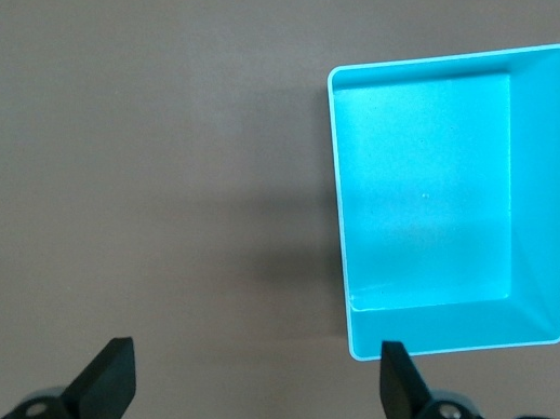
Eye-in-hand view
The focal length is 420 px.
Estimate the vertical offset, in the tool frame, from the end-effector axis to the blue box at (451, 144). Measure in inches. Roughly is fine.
up 3 inches
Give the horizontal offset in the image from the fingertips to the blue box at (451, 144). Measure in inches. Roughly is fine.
right 9 inches
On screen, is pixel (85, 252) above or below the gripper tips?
above
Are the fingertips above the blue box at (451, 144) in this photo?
no
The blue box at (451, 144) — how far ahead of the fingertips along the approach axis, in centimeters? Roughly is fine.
about 37 centimeters
